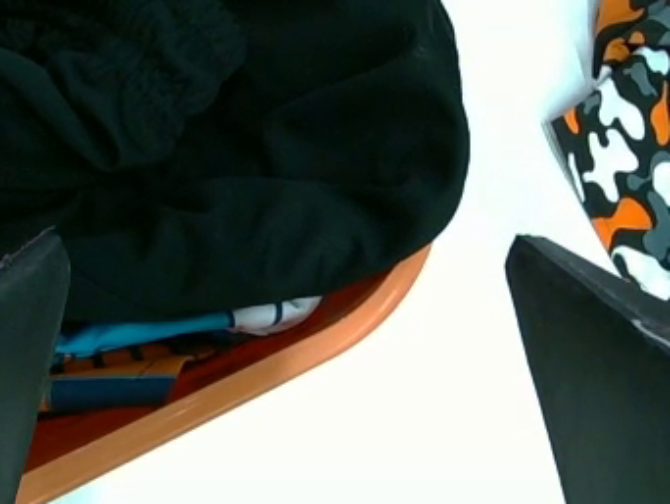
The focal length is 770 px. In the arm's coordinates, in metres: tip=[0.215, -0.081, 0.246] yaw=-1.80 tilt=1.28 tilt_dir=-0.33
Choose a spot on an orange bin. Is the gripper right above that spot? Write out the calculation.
Orange bin: at (259, 346)
Spot straight below the gripper: (193, 328)
Error right in the picture ≈ 0.021 m
Error up in the picture ≈ -0.003 m
Picture right, in the arm's axes = (cos(yaw), sin(yaw)) = (cos(-1.80), sin(-1.80)) = (-0.227, -0.974)
Picture up, in the arm's axes = (-sin(yaw), cos(yaw)) = (0.974, -0.227)
Move = error right × picture right + error up × picture up = 0.021 × (-0.227, -0.974) + (-0.003) × (0.974, -0.227) = (-0.008, -0.020) m
Goal = tip + move = (0.215, -0.081) + (-0.008, -0.020) = (0.207, -0.101) m
Length of the move = √((-0.008)² + (-0.020)²) = 0.022 m
Lined up (within 0.02 m)? 0.022 ≥ 0.02, so no
